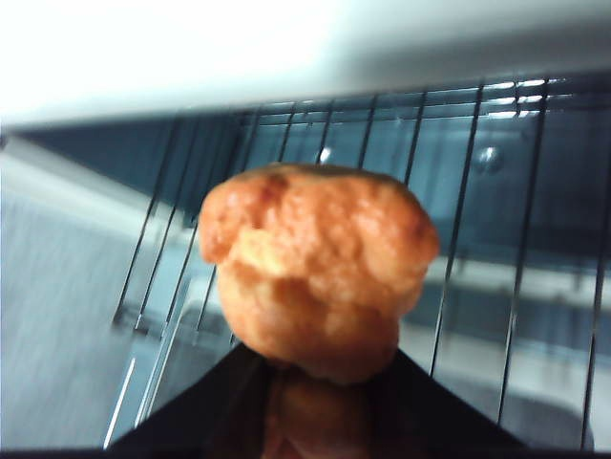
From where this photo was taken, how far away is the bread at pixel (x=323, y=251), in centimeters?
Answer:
about 8.0cm
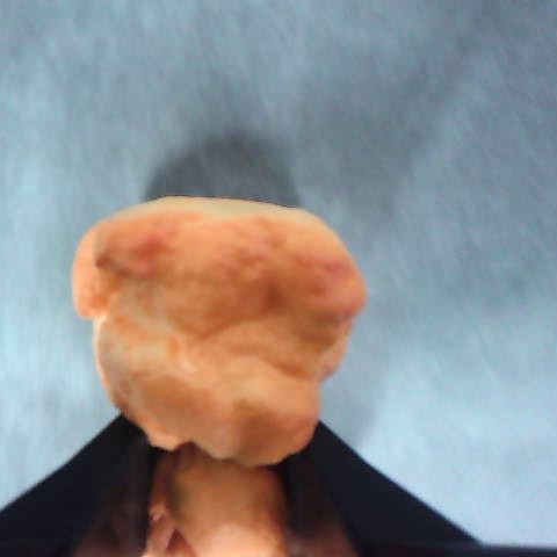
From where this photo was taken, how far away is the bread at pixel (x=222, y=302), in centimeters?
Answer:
about 8.4cm
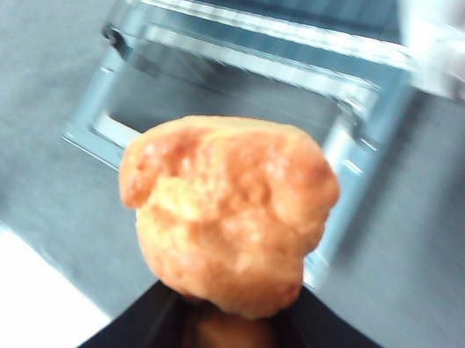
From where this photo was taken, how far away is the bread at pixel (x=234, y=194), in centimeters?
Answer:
about 8.2cm
